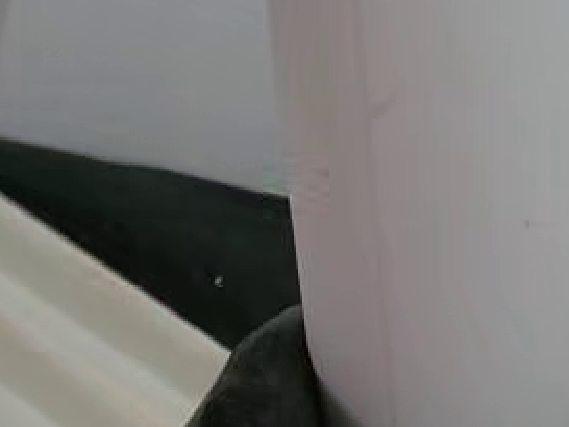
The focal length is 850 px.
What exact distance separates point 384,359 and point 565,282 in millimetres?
16

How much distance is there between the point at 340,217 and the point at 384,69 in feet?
0.041

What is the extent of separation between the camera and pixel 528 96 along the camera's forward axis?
0.065m

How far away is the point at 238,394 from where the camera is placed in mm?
73

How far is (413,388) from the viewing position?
2.65 inches

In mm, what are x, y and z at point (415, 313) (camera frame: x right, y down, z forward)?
(11, 8, 67)

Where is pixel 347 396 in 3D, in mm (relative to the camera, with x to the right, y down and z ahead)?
(5, 16, 73)

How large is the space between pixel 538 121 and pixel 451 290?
1.5 cm

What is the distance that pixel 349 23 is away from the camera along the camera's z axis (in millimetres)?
68

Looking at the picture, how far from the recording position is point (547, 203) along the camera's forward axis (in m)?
0.065

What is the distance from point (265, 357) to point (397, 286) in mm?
18

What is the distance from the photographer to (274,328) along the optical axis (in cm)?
8.5

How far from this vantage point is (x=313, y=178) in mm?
74

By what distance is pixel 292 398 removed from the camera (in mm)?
73

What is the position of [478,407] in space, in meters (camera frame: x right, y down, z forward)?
(0.016, 0.016, 0.065)

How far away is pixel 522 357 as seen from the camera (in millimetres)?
65
